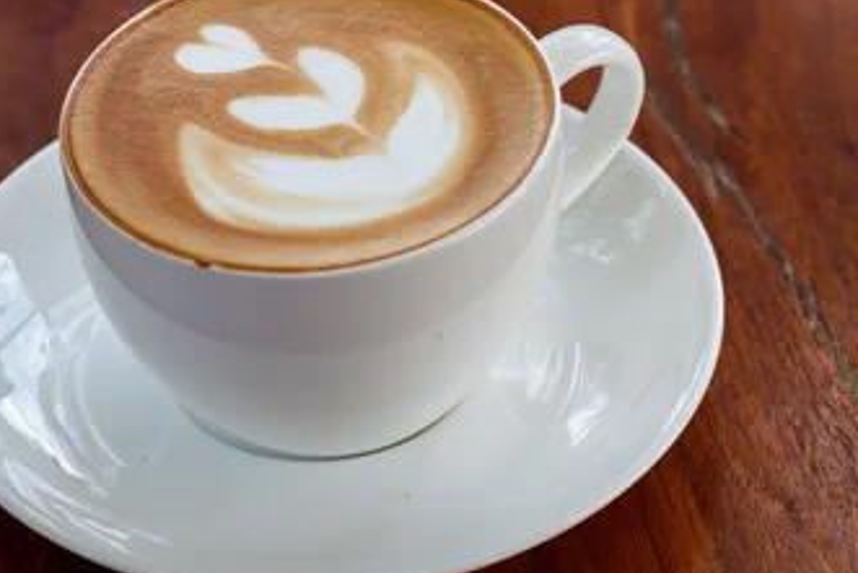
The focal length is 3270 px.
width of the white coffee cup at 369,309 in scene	9.3 cm
